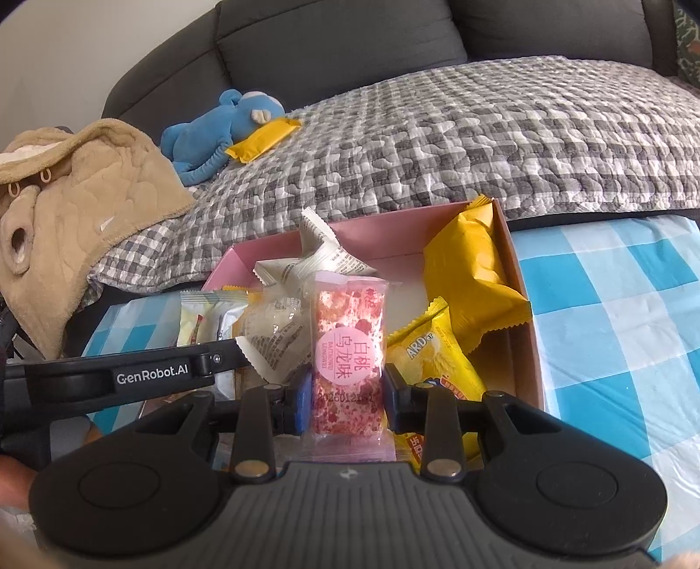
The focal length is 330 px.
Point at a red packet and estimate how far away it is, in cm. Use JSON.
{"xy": [348, 305], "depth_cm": 13.6}
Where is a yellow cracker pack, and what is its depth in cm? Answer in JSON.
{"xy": [463, 261], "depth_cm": 17.7}
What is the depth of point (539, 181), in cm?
23.2
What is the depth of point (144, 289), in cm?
39.7
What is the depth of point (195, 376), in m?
0.13
